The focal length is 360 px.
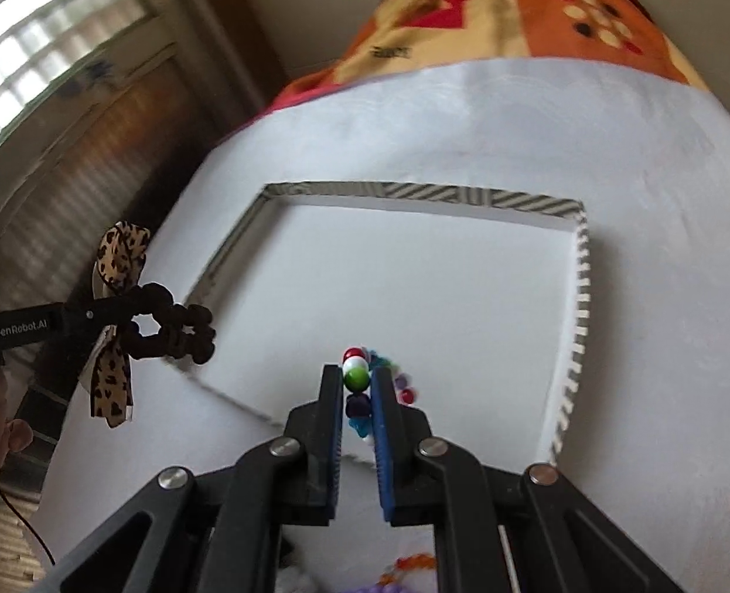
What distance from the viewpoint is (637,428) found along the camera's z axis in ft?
0.56

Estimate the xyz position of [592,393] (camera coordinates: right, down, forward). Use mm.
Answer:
(150, 65, 197)

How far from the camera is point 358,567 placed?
0.18m

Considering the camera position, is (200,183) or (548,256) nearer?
(548,256)

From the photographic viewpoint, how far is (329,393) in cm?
10.4

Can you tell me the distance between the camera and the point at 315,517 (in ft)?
0.22

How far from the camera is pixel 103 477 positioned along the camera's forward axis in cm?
26.6

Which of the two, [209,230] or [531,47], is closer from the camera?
[531,47]

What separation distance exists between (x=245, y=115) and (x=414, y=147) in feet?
1.79

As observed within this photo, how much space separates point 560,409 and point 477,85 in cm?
33.3

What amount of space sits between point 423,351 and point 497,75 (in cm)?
31.0

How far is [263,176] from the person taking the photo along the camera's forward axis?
0.44m

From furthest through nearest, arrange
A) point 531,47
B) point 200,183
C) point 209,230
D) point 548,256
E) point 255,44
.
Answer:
1. point 255,44
2. point 200,183
3. point 209,230
4. point 531,47
5. point 548,256

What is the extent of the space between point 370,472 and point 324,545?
61 millimetres

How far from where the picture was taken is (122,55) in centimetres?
39.9

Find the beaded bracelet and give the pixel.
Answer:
(360,382)

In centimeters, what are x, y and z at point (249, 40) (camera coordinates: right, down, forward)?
(-25.2, -56.7, 61.9)

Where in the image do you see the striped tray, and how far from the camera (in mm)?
(580, 295), 210 mm

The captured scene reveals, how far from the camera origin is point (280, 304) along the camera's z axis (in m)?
0.32
